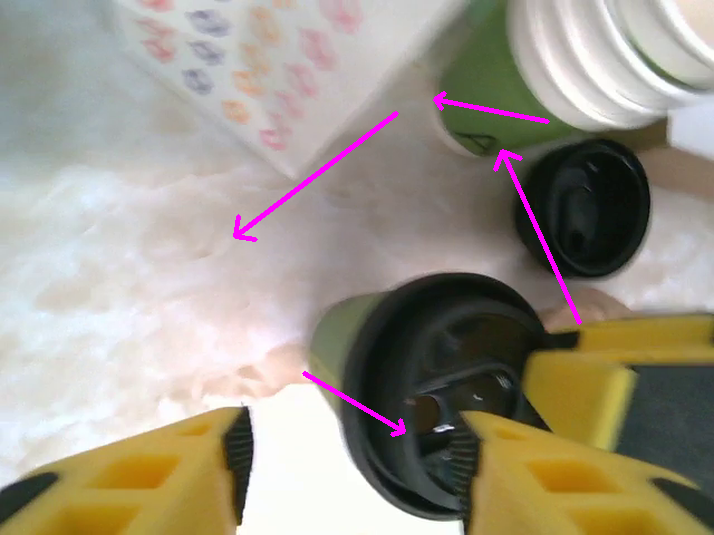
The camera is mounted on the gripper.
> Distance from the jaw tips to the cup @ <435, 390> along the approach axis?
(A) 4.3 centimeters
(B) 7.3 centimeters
(A)
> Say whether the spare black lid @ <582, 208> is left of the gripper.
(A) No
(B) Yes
(A)
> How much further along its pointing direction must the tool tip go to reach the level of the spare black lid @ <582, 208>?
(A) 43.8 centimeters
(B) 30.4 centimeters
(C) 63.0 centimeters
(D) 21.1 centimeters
(D)
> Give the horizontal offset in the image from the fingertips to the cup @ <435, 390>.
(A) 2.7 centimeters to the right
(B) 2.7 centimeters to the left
(A)
